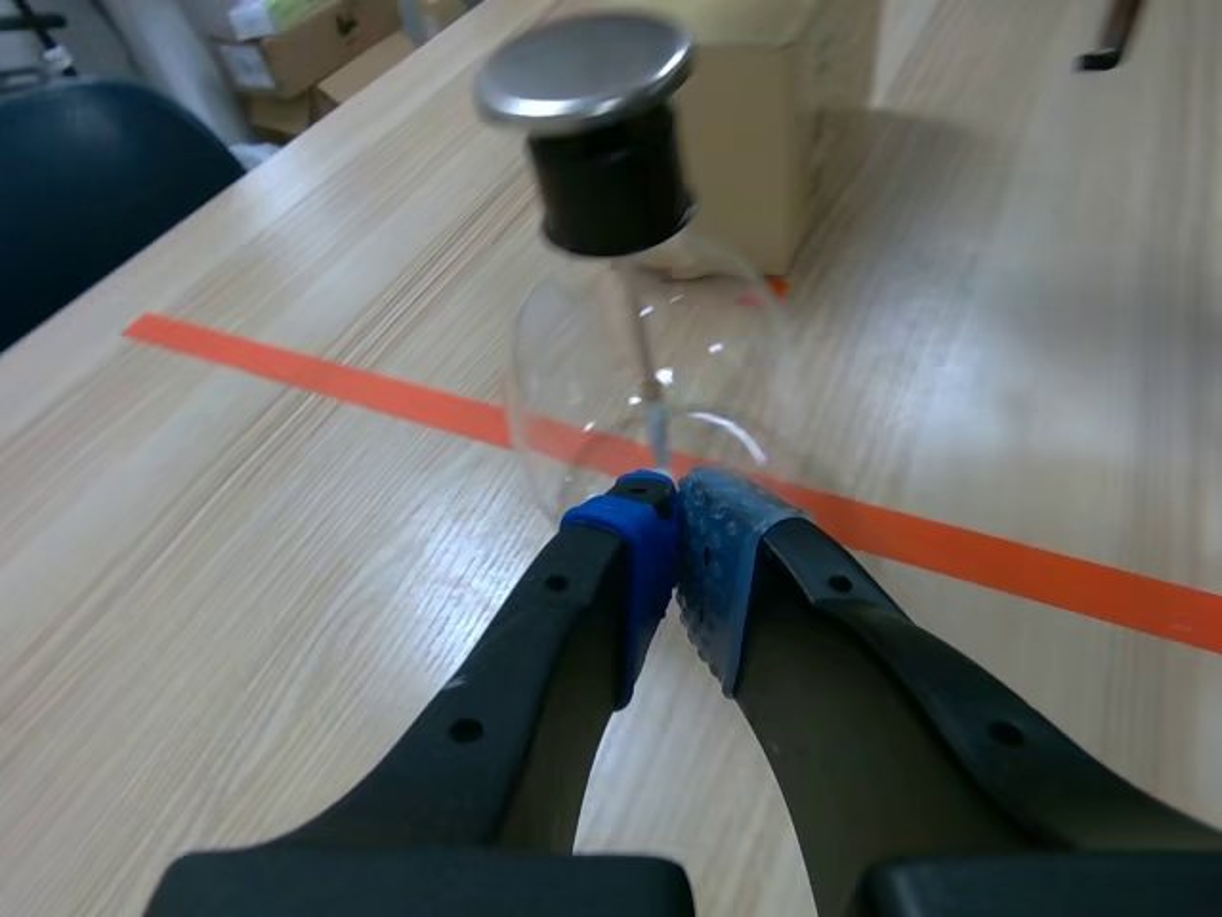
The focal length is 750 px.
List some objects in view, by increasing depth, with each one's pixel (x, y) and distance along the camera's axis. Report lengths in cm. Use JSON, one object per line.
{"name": "orange tape strip", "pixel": [1091, 589], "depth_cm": 22.5}
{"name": "cardboard box", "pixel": [776, 100], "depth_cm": 28.8}
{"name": "dark blue chair", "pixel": [92, 174], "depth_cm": 48.3}
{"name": "cardboard box", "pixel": [285, 65], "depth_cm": 188.6}
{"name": "cardboard box", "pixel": [277, 119], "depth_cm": 203.3}

